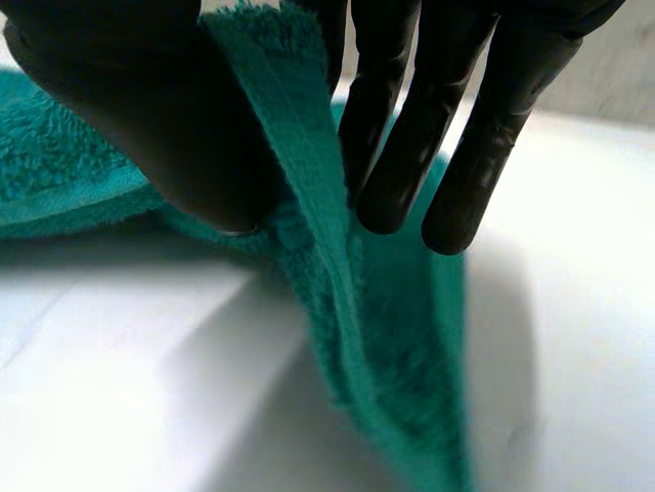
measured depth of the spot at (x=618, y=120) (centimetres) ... 51.7
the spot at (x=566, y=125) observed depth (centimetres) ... 45.4
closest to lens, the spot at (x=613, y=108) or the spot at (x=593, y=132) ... spot at (x=593, y=132)
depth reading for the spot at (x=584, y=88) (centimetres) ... 51.6
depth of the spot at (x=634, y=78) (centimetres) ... 49.3
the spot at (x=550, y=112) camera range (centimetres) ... 54.3
